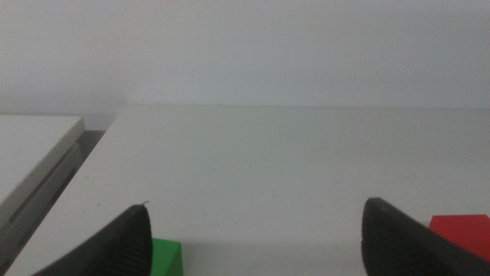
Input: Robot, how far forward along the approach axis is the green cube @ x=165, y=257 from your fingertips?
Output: It's 115 mm.
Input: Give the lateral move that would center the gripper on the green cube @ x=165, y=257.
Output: About 66 mm left, I think.
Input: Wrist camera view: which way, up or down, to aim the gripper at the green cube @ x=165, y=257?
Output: Down in the wrist-cam view.
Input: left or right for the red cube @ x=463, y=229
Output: Right, that's it.
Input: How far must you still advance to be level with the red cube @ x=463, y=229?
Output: Approximately 141 mm.
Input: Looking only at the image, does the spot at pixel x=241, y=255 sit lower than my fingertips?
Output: Yes.
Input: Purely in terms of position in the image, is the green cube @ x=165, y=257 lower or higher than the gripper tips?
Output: In the image, the green cube @ x=165, y=257 appears lower than the gripper tips.
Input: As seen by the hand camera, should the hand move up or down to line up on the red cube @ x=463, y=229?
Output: I'd say down.
